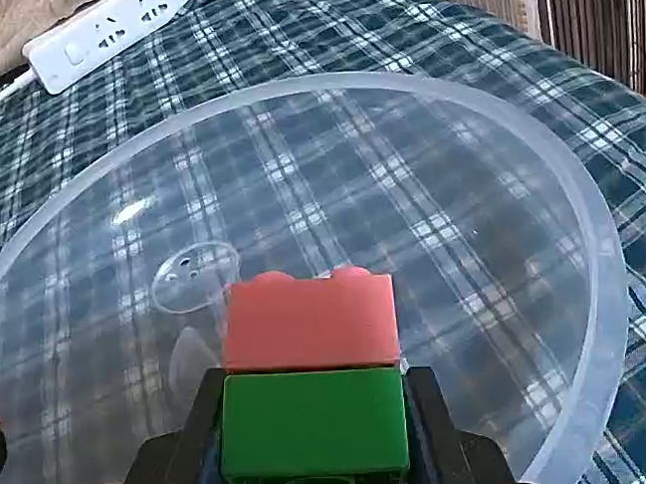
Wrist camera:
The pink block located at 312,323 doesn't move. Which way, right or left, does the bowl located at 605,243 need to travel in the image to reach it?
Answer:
left
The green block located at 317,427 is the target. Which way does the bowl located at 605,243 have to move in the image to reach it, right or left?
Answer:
left
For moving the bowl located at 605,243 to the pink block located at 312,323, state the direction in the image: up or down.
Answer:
down
